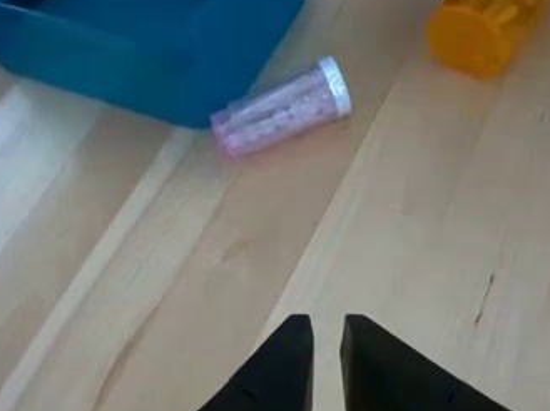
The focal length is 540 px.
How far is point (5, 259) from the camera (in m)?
0.262
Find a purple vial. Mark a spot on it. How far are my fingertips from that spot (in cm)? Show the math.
Where the fingertips would meet: at (324, 349), depth: about 11.0 cm
Purple vial: at (281, 107), depth: about 24.5 cm
Forward = object depth - fingertip depth = 24.5 - 11.0 = 13.5 cm
Right of the fingertips: about -0.7 cm
Down from the fingertips: about -8.6 cm
Distance = sqrt(forward^2 + right^2 + down^2) = sqrt(13.5^2 + (-0.7)^2 + (-8.6)^2) = 16.0 cm
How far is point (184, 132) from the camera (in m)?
0.277
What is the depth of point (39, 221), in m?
0.270
